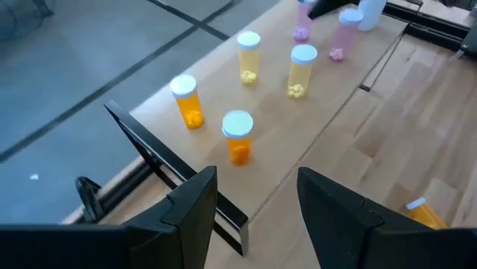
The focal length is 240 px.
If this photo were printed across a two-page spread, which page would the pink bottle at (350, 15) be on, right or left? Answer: Right
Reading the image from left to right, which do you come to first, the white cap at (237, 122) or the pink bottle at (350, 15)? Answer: The white cap
